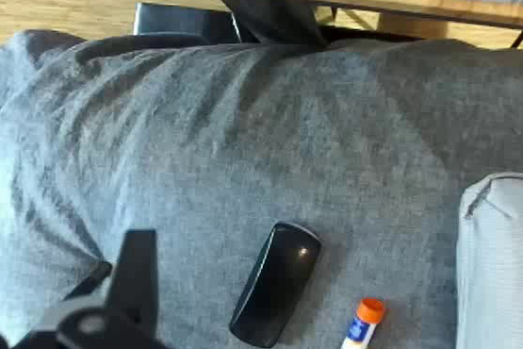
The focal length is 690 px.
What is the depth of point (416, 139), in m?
0.809
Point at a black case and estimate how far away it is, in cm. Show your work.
Location: (277, 284)
Edge pixels: (250, 274), (302, 298)
Size in the image = sqrt((302 - 250)^2 + (298 - 274)^2) = 57 px
Actual size ≈ 6.5 cm
Depth = focal length * actual size / size in the image = 690 * 6.5 / 57 = 78.7 cm
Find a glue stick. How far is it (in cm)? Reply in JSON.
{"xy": [357, 340], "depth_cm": 78.0}
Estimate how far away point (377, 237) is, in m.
0.783
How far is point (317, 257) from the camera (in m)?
0.794
